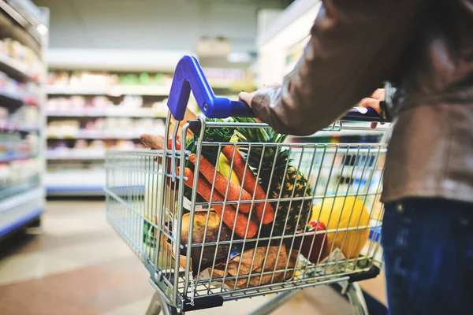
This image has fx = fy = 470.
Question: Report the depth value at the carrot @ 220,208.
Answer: 0.949 m

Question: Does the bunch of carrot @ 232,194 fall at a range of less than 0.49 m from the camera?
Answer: no

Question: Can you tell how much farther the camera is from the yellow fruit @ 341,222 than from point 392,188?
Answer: 0.426 m

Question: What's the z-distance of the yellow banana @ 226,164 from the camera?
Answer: 0.985 m

